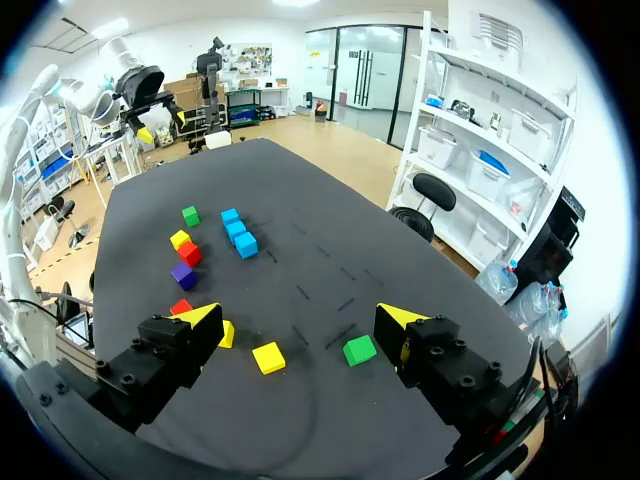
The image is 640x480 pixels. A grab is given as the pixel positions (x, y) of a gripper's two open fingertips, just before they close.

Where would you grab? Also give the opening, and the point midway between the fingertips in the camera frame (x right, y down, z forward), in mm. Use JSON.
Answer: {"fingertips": [[167, 291], [204, 267]], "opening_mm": 80, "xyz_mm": [-200, 78, 306]}

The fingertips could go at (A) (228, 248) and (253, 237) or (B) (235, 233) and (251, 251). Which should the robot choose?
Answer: A

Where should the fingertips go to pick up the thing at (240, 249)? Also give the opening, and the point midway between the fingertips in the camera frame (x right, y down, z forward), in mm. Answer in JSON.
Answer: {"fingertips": [[227, 248], [255, 237]], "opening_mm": 58, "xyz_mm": [-119, 18, 378]}

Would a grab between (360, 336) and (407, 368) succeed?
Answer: No

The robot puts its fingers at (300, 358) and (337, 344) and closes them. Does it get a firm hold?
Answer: No

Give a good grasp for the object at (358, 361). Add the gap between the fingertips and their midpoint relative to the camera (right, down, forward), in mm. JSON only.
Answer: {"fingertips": [[352, 379], [360, 328]], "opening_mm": 76, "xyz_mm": [68, 160, 242]}

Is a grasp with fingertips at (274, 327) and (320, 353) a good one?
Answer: No

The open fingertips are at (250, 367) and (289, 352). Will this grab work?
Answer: Yes

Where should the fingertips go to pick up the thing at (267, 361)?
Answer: [[251, 368], [288, 353]]

